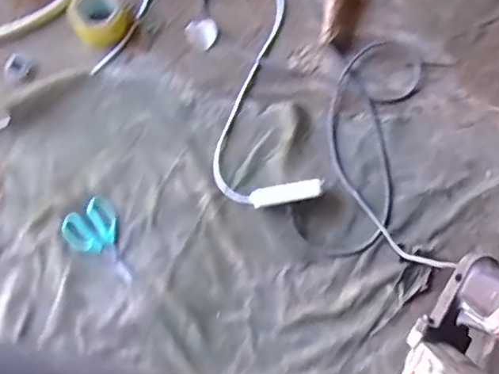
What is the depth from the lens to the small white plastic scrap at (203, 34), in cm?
128.2
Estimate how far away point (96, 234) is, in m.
1.13
